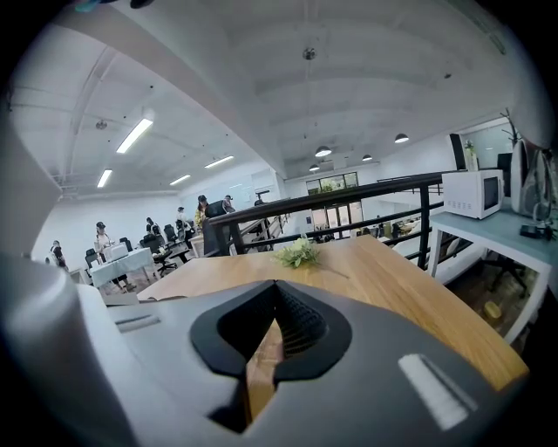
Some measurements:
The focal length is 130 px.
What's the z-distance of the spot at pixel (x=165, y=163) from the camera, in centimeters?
413.9 cm or so.

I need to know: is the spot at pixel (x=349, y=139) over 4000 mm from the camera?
yes

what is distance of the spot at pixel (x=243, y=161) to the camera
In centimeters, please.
Approximately 528.3 cm.

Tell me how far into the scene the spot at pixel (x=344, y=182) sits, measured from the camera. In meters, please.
Roughly 6.351 m.

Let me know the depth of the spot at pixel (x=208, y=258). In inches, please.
Maybe 33.6 in.

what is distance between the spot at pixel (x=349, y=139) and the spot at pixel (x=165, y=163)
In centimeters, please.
Just about 824.0 cm.

